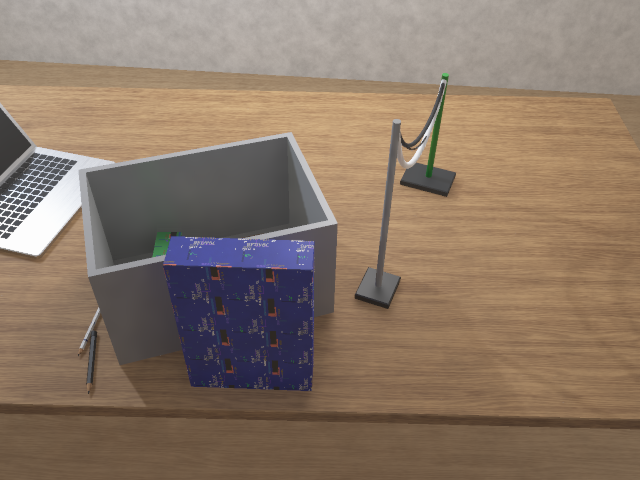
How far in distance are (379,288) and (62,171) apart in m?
0.762

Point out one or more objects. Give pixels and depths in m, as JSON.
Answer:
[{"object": "box", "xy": [244, 311], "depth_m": 0.905}]

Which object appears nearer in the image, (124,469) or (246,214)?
(246,214)

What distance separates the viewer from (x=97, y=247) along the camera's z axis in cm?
101.8

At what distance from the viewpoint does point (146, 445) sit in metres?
1.923

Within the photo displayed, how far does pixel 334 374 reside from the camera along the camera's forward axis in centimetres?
106.7

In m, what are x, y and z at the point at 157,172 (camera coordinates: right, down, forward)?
(-0.289, -0.120, 1.137)

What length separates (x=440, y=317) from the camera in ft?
3.793

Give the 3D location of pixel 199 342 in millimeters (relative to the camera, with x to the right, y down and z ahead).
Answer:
(-181, 154, 960)

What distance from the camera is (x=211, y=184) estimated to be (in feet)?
3.914

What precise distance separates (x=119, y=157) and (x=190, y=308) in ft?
2.309

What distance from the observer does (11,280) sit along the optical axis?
1.207m

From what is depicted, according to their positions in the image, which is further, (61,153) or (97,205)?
(61,153)

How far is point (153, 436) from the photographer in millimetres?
1944

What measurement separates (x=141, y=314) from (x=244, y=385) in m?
0.200

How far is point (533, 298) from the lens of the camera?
3.908 ft

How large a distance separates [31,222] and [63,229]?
0.224 ft

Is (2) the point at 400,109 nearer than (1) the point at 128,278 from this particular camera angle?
No
